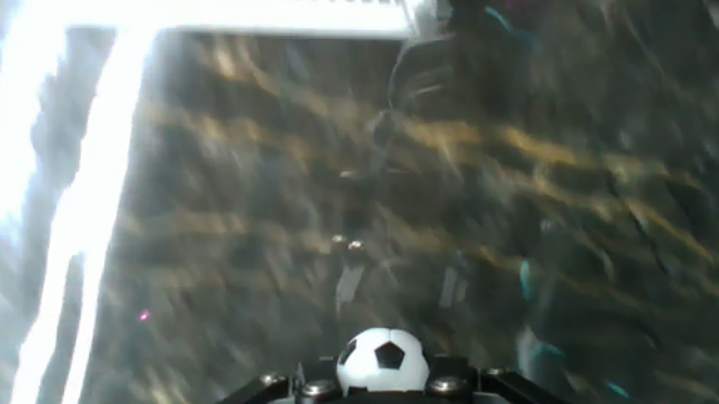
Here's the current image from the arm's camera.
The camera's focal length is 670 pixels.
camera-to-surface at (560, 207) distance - 0.262 meters
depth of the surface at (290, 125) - 0.268 meters
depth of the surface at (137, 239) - 0.292 meters
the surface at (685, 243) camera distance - 0.259 meters
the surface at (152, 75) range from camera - 0.270 meters
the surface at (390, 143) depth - 0.264 meters
